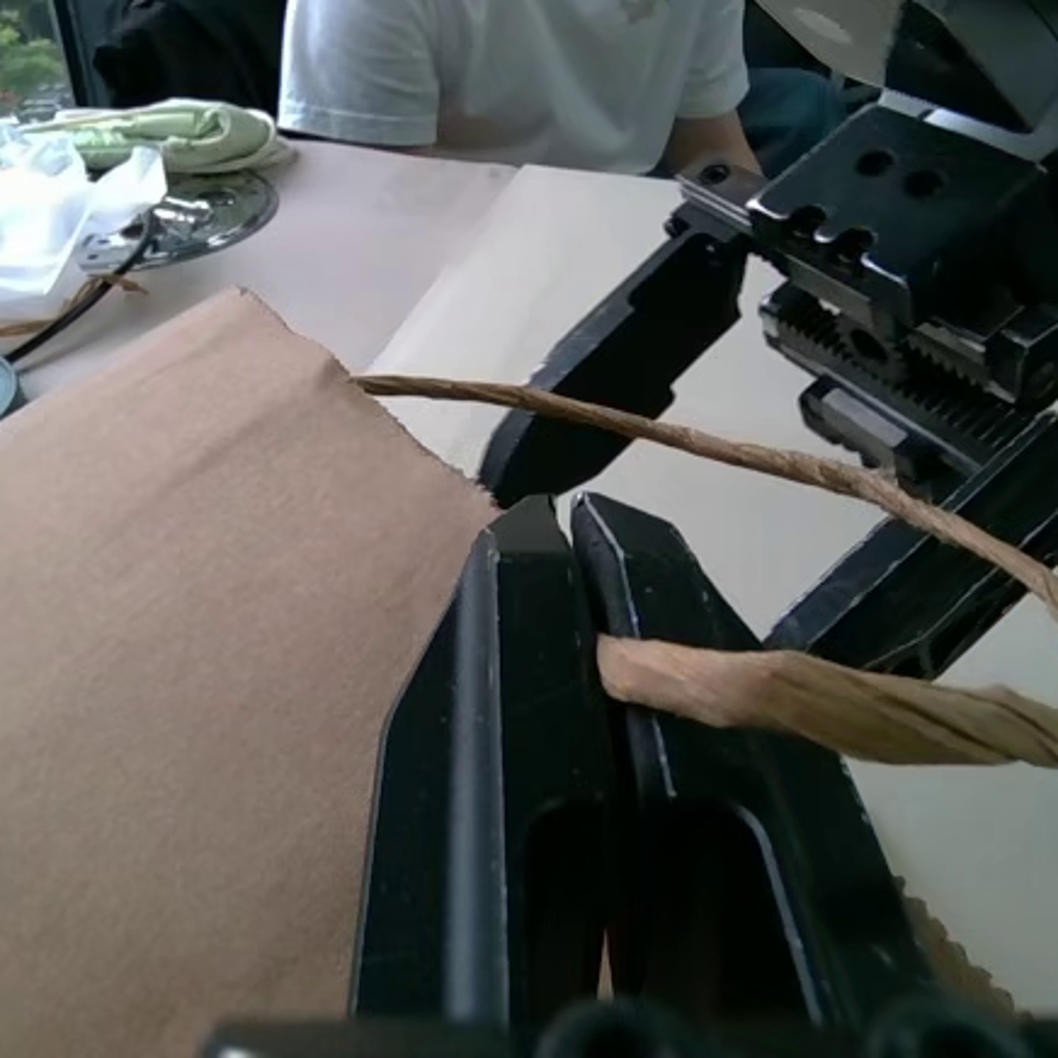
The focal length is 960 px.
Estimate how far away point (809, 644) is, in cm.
13.2
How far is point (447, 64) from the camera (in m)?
0.829
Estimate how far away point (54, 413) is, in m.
0.151
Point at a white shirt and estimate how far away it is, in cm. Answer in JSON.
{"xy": [515, 27], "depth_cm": 79.9}
